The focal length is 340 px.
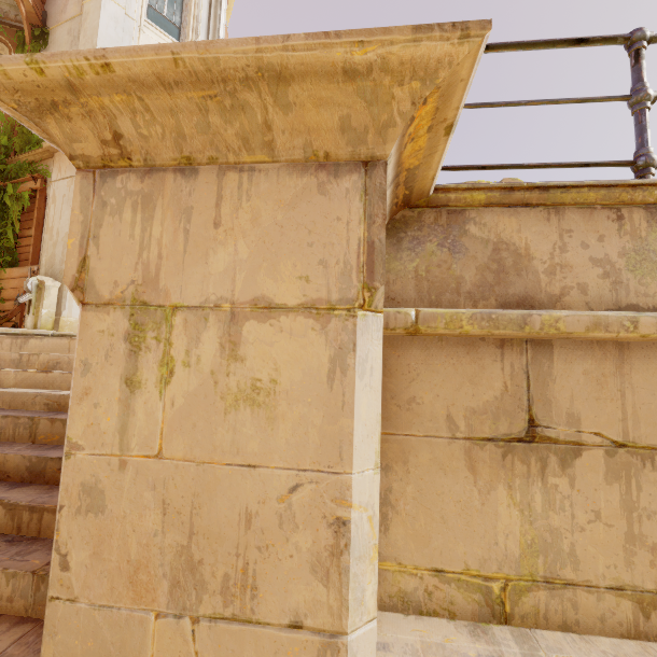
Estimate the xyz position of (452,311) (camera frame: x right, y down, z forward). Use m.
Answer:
(0.58, -0.08, 1.62)

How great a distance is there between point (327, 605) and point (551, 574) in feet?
3.84

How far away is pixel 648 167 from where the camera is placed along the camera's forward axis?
5.82 feet

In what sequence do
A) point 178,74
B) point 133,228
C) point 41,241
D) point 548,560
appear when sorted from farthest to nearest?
point 41,241 > point 548,560 > point 133,228 > point 178,74

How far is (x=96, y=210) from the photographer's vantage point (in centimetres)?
129

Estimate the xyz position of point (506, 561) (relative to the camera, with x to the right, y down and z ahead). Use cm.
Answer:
(82, 108, 157)

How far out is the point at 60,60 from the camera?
1072mm

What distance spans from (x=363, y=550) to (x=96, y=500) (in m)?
0.90

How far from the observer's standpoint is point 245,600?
3.49ft

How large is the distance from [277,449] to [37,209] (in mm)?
10584

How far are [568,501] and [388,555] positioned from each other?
0.87m

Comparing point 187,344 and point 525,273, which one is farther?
point 525,273

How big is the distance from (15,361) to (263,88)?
430 cm

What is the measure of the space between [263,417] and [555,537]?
1.49 meters

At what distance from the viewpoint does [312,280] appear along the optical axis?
1.16 m

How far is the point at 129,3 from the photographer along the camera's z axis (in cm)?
911

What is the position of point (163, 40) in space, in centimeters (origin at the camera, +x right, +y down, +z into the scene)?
(-473, -823, 997)

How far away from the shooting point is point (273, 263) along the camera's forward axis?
119cm

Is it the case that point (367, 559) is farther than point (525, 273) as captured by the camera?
No

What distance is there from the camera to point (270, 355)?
1.15m

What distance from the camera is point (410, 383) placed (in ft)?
5.64

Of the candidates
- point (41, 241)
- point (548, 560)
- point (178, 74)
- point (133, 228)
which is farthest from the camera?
point (41, 241)

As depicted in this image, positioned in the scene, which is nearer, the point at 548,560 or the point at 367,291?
the point at 367,291
